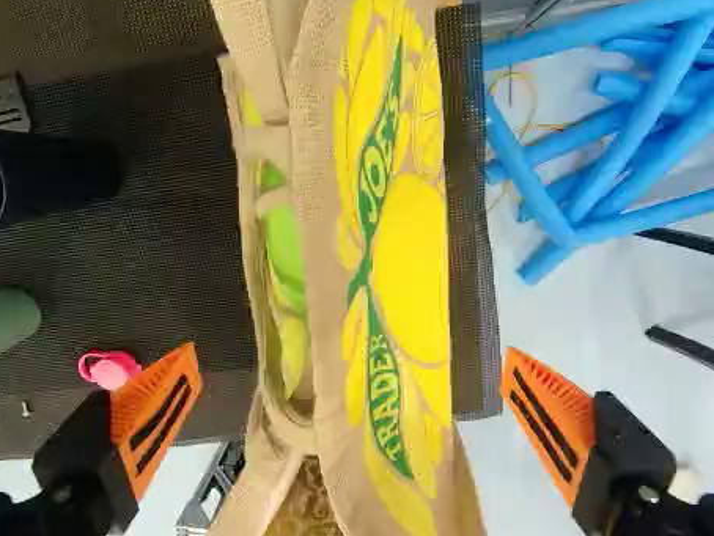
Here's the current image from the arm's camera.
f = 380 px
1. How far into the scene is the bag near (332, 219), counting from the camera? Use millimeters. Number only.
184
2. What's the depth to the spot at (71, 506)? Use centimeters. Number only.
9.8
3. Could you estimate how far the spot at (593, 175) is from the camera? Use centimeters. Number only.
93.0
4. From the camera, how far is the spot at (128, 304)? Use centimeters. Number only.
49.0
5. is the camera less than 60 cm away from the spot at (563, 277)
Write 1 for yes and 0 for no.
0
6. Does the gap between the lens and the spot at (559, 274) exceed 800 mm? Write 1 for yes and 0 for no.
1
